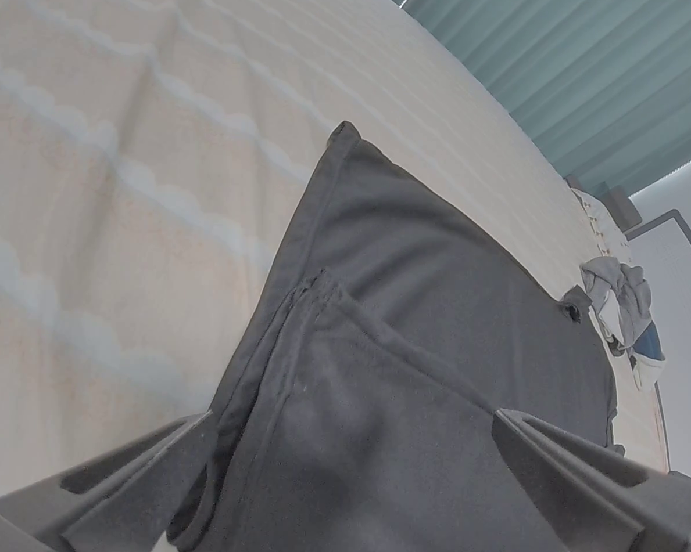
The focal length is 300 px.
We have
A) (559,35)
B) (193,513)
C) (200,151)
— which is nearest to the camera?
(193,513)

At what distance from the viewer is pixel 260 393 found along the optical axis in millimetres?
123

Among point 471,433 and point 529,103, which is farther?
point 529,103

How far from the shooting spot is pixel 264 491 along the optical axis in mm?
103

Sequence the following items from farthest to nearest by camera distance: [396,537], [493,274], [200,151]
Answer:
[493,274] → [200,151] → [396,537]

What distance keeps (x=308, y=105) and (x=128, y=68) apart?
0.144m

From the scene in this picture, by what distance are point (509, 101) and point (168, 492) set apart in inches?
70.31

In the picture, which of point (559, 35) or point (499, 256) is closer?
point (499, 256)

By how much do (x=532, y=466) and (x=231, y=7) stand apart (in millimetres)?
423

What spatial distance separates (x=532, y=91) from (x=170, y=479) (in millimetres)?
1797

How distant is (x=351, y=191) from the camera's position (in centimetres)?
21.4

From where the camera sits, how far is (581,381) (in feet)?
1.115

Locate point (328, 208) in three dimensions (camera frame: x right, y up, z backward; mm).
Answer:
(-12, 44, -195)

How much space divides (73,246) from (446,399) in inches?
8.49

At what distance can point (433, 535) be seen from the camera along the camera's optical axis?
13.0 cm

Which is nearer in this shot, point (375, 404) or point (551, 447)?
point (551, 447)

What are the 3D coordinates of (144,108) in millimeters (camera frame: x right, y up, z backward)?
(-120, 99, -145)

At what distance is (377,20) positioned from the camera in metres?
0.545

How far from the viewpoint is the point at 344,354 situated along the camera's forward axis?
0.154 metres

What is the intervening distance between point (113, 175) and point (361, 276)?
0.147 meters

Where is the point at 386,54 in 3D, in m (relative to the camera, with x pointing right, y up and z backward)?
(0.067, 0.374, -0.435)

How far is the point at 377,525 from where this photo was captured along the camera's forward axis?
0.391 ft

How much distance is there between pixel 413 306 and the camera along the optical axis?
200 millimetres
